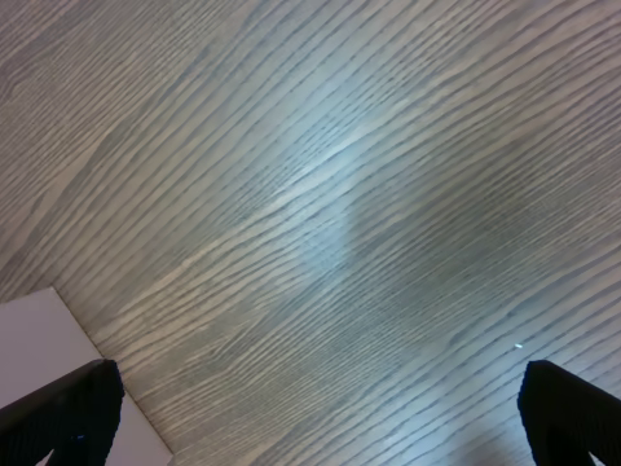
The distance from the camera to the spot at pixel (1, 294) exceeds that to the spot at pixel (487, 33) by 0.101 m.
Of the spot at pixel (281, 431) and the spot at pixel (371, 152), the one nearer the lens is the spot at pixel (371, 152).
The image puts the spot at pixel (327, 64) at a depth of 0.303 m.
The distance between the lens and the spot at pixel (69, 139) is 0.348 m.
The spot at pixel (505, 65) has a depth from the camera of 0.282 m.
